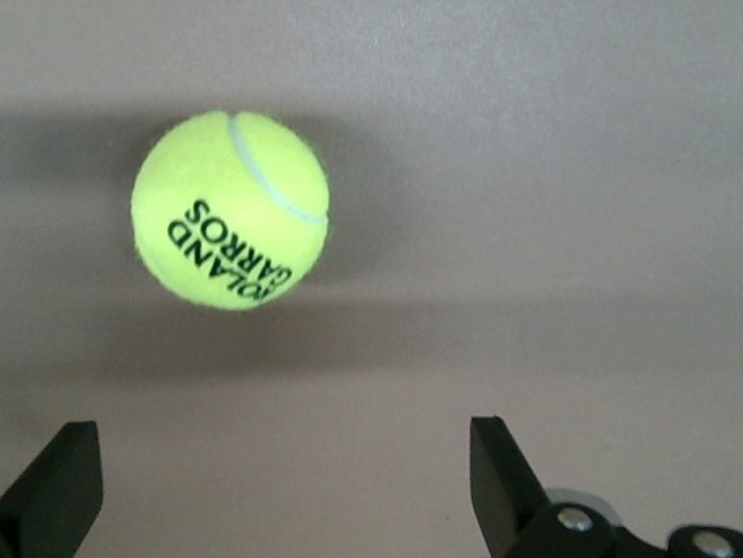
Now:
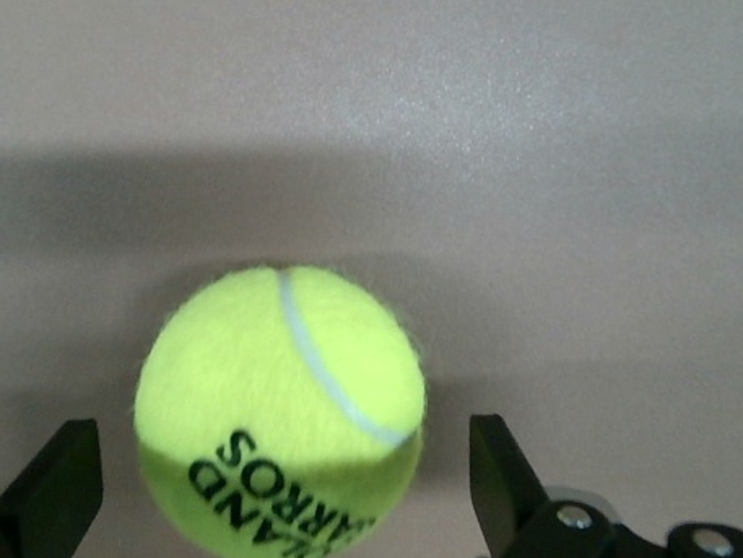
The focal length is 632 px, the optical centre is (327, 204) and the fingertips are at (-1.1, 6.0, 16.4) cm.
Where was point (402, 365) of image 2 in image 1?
[310, 171]
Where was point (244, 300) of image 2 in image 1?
[203, 125]
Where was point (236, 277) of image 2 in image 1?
[199, 114]
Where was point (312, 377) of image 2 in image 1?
[246, 168]
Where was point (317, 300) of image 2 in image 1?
[253, 127]
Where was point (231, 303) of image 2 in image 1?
[195, 128]
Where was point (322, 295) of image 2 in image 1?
[257, 124]
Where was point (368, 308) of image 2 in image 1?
[288, 136]
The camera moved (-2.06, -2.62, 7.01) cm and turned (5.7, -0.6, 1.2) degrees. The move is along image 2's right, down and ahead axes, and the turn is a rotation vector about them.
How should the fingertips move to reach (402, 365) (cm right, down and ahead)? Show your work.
In image 1: (310, 171)
Lens distortion: small
Corrected for the turn = (310, 171) rotated by (-5.7, 0.6, -1.2) degrees = (317, 234)
Parallax in y = 234 - 365 = -131 px
Pixels from centre = 234 - 204 = 30 px
Depth = (focal length · move down - pixels from centre · move ahead) / parallax = (632 · (-2.62) - 30 · 7.01) / (-131) = (-1655.84 - 210.3) / (-131) = -1866.14 / (-131) = 14.2 cm
Right of the camera = (x - centre x) · depth / focal length = (402 - 327) · 14.2 / 632 = 1.7 cm
Down from the camera = (y - centre y) · depth / focal length = (365 - 204) · 14.2 / 632 = 3.6 cm
Offset = (right, down, depth) - fingertips = (1.7, 3.6, 14.2) - (-1.1, 6.0, 16.4) = (2.8, -2.4, -2.2) cm
If I closed now, would that point be between the fingertips? no
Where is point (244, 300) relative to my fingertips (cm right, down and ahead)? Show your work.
In image 1: (203, 125)
Lens distortion: small
Corrected for the turn = (203, 125) rotated by (-5.7, 0.6, -1.2) degrees = (210, 191)
Parallax in y = 191 - 300 = -109 px
Pixels from centre = 191 - 204 = -13 px
Depth = (focal length · move down - pixels from centre · move ahead) / parallax = (632 · (-2.62) - (-13) · 7.01) / (-109) = (-1655.84 - (-91.13)) / (-109) = -1564.71 / (-109) = 14.4 cm
Right of the camera = (x - centre x) · depth / focal length = (244 - 327) · 14.4 / 632 = -1.9 cm
Down from the camera = (y - centre y) · depth / focal length = (300 - 204) · 14.4 / 632 = 2.2 cm
Offset = (right, down, depth) - fingertips = (-1.9, 2.2, 14.4) - (-1.1, 6.0, 16.4) = (-0.8, -3.8, -2.0) cm
If I closed now, would that point be between the fingertips? no
